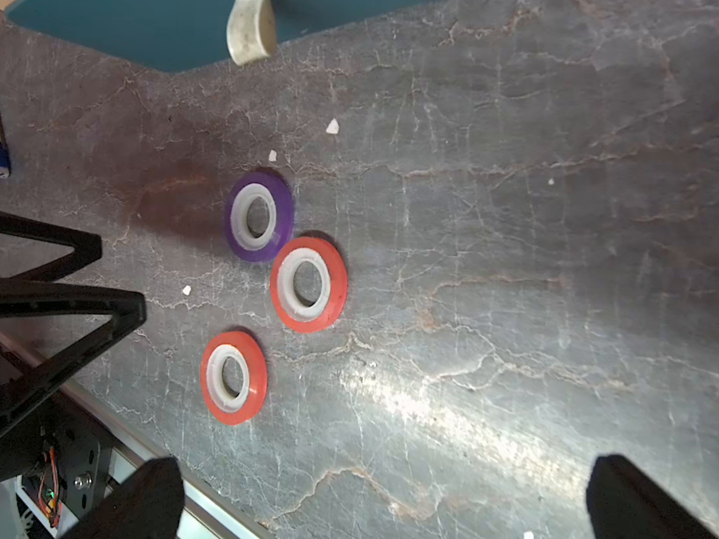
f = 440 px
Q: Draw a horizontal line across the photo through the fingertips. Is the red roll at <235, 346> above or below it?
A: The red roll at <235, 346> appears above the fingertips in the photo.
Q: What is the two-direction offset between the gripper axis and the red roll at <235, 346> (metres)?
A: The gripper should go 0.093 m left and 0.099 m down.
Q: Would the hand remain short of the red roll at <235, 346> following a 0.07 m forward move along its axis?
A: yes
